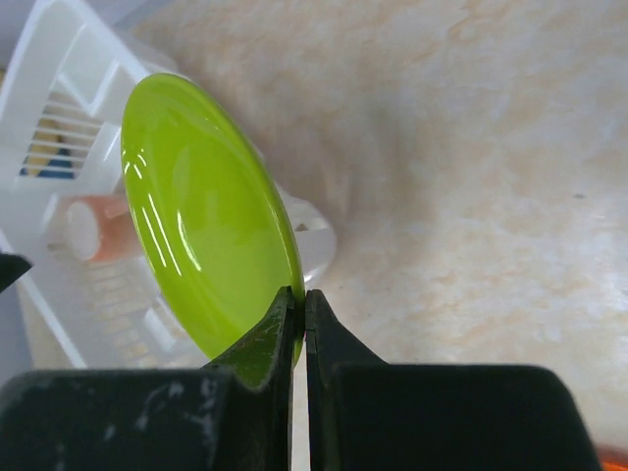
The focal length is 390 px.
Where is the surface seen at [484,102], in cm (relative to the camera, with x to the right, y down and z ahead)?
(15.1, -12.1, 33.8)

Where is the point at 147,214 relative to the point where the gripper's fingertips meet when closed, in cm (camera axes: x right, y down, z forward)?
(-9.4, -3.5, 7.7)

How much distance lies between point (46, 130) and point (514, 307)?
58.3 centimetres

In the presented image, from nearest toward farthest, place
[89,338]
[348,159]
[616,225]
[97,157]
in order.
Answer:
[616,225] < [348,159] < [89,338] < [97,157]

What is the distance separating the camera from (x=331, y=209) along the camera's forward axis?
1.373ft

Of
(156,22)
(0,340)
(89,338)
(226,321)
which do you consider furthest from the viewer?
(0,340)

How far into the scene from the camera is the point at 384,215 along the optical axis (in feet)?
1.290

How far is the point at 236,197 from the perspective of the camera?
176mm

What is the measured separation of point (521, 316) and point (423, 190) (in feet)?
0.475

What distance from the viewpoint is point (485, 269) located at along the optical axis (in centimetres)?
35.5

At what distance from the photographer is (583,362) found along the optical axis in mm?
326

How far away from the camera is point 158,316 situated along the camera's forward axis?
485mm

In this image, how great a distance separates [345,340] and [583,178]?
0.315m

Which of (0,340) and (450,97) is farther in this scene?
(0,340)

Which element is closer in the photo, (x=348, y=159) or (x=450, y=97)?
(x=450, y=97)

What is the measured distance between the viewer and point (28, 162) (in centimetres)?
53.1

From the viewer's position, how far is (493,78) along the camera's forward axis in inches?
13.11

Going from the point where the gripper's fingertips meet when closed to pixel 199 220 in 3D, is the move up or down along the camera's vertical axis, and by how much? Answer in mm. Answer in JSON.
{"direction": "up", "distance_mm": 30}

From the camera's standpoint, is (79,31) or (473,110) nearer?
(473,110)

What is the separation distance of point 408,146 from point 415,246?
0.322 feet

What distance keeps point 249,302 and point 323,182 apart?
0.813 feet

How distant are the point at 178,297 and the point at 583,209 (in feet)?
1.053

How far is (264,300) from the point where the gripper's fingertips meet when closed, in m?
0.042

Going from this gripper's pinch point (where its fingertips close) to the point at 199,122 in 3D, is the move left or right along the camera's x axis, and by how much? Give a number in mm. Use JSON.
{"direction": "left", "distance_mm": 45}

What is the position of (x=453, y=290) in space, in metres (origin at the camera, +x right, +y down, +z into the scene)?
(0.135, 0.050, 0.370)

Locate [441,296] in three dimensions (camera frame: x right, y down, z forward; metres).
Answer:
(0.125, 0.057, 0.376)

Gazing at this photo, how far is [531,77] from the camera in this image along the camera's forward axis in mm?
320
